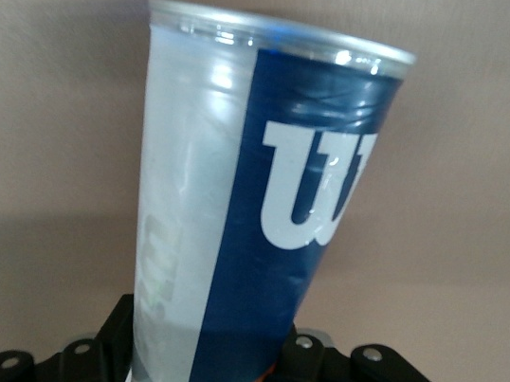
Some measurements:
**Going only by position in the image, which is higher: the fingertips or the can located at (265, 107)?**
The can located at (265, 107)

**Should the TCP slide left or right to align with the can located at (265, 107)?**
Right

